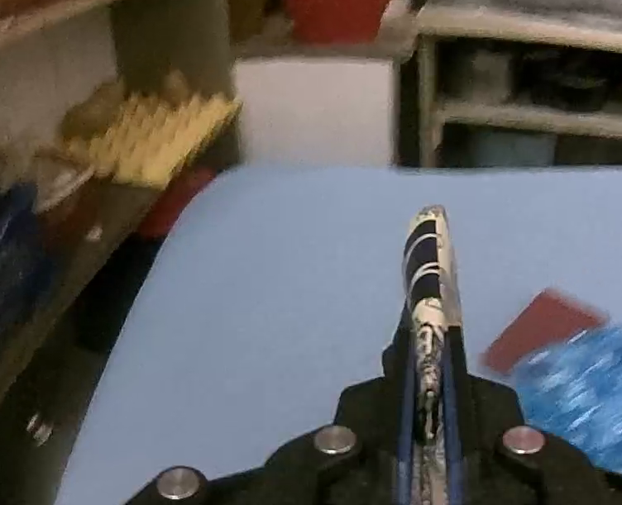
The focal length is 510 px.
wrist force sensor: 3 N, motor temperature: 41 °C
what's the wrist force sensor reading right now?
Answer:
3 N
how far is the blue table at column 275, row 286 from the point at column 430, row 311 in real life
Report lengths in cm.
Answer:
29.6 centimetres
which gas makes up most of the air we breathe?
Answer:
nitrogen
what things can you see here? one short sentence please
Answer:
there's a blue tabletop, a thin printed item held in a black gripper, some shiny blue plastic, a flat reddish piece, and shelves with a bumpy yellow tray.
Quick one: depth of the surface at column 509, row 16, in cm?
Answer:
92.6 centimetres
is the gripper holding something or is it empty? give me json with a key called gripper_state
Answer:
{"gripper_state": "holding something"}
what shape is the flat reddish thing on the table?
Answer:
roughly rectangular
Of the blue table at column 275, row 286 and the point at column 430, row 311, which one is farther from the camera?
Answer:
the blue table
